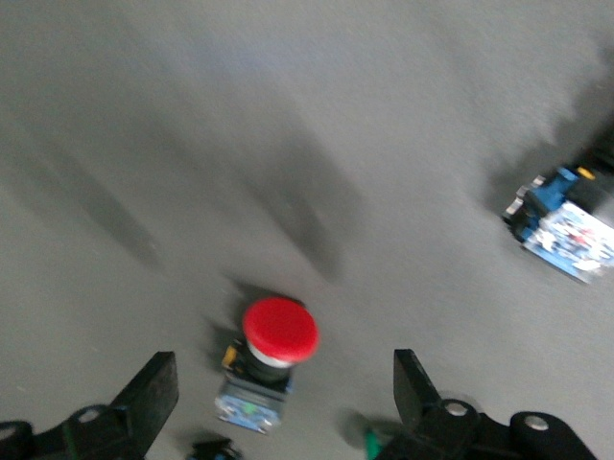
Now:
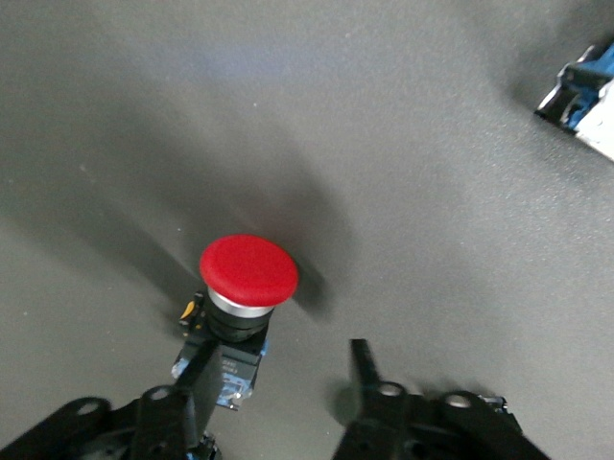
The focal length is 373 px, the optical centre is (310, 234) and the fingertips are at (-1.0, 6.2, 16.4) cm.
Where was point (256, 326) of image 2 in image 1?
[285, 373]
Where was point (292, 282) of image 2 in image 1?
[314, 338]
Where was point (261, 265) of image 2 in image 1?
[290, 328]
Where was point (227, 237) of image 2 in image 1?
[263, 300]
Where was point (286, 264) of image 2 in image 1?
[309, 325]
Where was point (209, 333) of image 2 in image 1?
[248, 375]
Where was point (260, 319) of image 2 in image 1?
[289, 366]
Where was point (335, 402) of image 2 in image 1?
[345, 426]
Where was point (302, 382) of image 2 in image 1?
[319, 410]
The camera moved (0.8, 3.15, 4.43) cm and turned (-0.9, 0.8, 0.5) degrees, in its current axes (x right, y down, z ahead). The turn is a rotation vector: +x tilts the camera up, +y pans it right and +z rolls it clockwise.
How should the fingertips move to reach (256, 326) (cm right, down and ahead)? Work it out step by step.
Match in image 1: (285, 373)
Lens distortion: small
Without the rotation = (285, 373) rotated by (0.9, -0.8, -0.5) degrees = (281, 367)
Disparity in y = 367 − 326 = 41 px
Pixels from centre = 367 − 234 = 133 px
Depth = (focal length × move down − pixels from centre × move ahead) / disparity = (373 × 3.15 − 133 × 4.43) / 41 = (1174.95 − 589.19) / 41 = 585.76 / 41 = 14.3 cm
Right of the camera = (x − centre x) × depth / focal length = (256 − 310) × 14.3 / 373 = -2.1 cm
Down from the camera = (y − centre y) × depth / focal length = (326 − 234) × 14.3 / 373 = 3.5 cm
Offset = (right, down, depth) − fingertips = (-2.1, 3.5, 14.3) − (-1.0, 6.2, 16.4) = (-1.1, -2.7, -2.1) cm
Is that point where the fingertips would close? no
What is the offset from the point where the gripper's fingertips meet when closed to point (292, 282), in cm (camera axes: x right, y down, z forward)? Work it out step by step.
Match in image 1: (314, 338)
Lens distortion: small
Without the rotation = (314, 338) rotated by (0.9, -0.8, -0.5) degrees = (310, 332)
Disparity in y = 332 − 282 = 50 px
Pixels from centre = 332 − 234 = 98 px
Depth = (focal length × move down − pixels from centre × move ahead) / disparity = (373 × 3.15 − 98 × 4.43) / 50 = (1174.95 − 434.14) / 50 = 740.81 / 50 = 14.8 cm
Right of the camera = (x − centre x) × depth / focal length = (292 − 310) × 14.8 / 373 = -0.7 cm
Down from the camera = (y − centre y) × depth / focal length = (282 − 234) × 14.8 / 373 = 1.9 cm
Offset = (right, down, depth) − fingertips = (-0.7, 1.9, 14.8) − (-1.0, 6.2, 16.4) = (0.3, -4.3, -1.6) cm
Is that point where the fingertips would close? no
